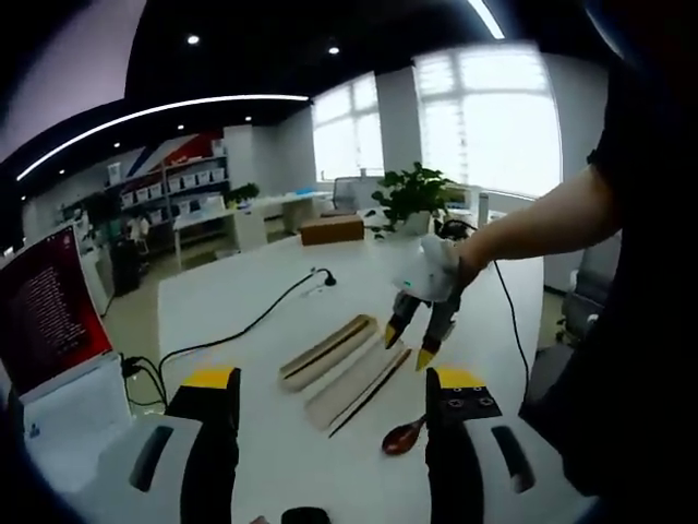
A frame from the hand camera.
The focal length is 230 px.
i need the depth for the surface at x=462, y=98 6.0ft
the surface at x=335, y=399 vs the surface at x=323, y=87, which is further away the surface at x=323, y=87
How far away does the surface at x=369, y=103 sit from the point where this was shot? 9.4ft
